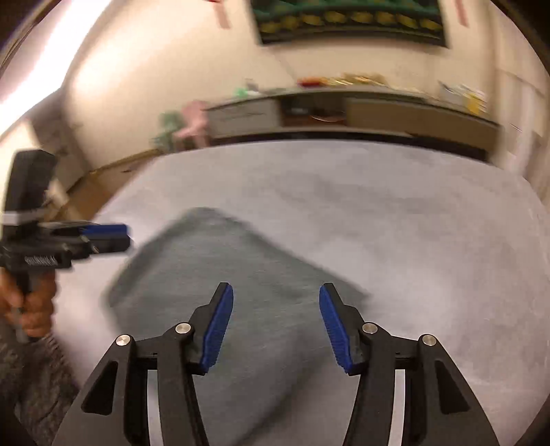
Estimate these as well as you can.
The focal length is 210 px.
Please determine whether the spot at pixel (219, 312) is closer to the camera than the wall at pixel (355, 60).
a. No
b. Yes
b. Yes
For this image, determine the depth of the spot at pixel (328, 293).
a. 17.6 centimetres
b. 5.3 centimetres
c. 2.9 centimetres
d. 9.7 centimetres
d. 9.7 centimetres
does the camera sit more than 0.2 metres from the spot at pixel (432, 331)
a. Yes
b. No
b. No
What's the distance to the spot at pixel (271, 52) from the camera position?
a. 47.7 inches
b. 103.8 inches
a. 47.7 inches
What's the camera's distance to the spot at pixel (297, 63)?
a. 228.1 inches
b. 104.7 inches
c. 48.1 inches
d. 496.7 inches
c. 48.1 inches
